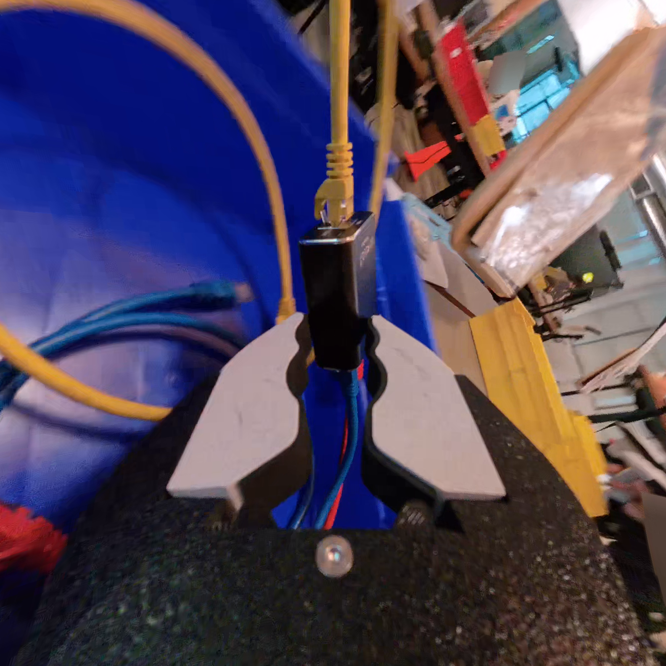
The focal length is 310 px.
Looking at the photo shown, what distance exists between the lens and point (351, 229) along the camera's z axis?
11.8 centimetres

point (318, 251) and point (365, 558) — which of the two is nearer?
point (365, 558)

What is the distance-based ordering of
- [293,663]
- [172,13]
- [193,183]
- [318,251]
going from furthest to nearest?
[193,183], [172,13], [318,251], [293,663]

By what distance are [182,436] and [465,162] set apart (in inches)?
91.48

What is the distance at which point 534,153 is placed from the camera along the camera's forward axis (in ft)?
1.04

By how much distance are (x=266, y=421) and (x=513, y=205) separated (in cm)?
39.9

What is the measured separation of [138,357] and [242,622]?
0.14 metres

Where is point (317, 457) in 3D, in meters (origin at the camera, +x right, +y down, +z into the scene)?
(-0.010, 0.086, 0.207)

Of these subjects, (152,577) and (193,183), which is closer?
(152,577)

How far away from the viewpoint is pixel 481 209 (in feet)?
1.12

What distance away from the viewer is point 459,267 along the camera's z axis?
0.76 meters

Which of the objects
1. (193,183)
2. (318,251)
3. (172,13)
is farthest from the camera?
(193,183)

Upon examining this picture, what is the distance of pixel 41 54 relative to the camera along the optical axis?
14.0 cm

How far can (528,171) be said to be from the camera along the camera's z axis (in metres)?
0.33

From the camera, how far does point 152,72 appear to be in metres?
0.15

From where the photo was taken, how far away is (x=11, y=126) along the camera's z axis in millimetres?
144

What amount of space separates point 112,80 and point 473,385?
0.686 feet

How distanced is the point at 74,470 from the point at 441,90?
6.552 ft

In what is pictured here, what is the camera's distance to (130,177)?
179 millimetres

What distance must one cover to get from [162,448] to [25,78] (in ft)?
0.62

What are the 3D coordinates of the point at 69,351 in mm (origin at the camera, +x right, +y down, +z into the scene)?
(-113, 8, 133)

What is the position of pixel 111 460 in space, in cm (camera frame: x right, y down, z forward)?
(-9.6, 5.6, 13.2)

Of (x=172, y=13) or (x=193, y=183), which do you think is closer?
(x=172, y=13)
